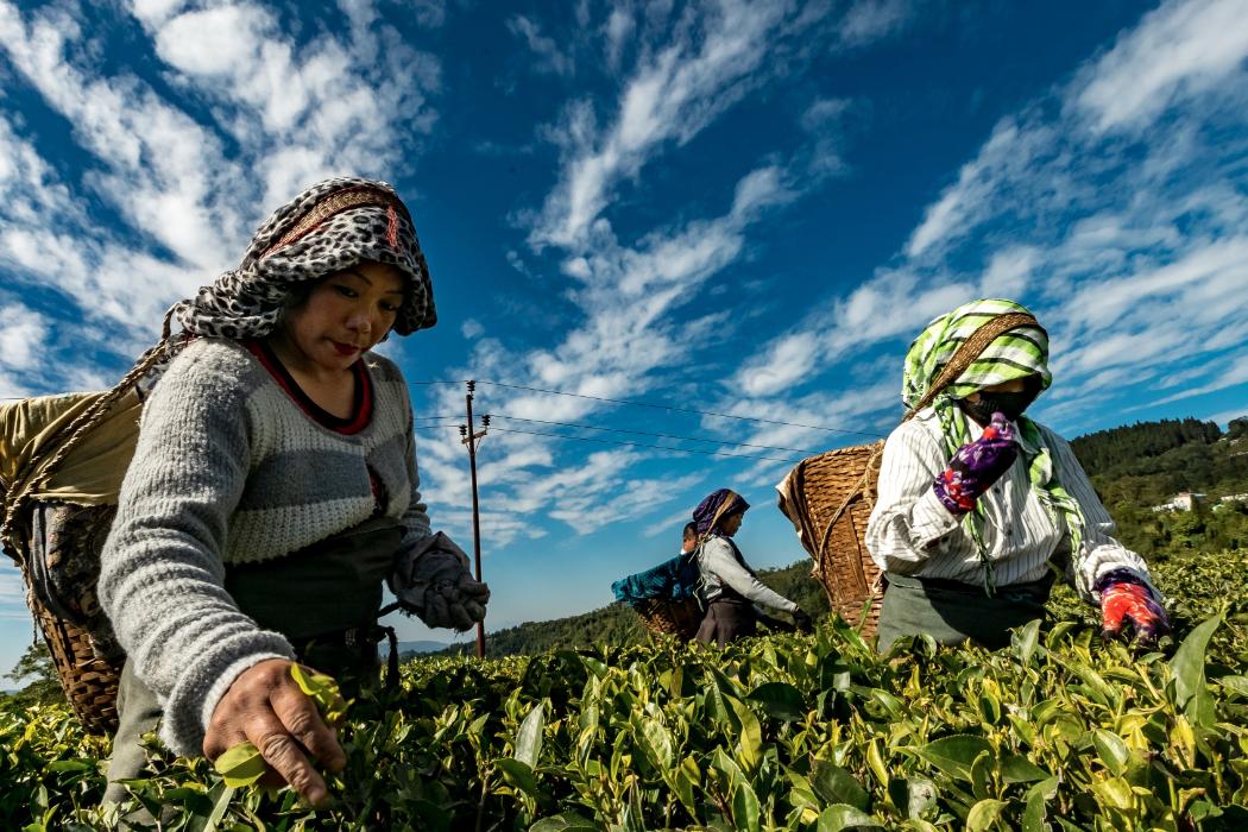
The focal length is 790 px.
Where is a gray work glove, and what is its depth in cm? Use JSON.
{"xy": [439, 585], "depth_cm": 153.0}
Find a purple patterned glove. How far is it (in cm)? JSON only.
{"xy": [977, 467], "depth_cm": 184.3}
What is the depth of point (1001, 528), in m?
2.036
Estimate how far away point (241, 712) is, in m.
0.885
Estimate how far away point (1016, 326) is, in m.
2.032
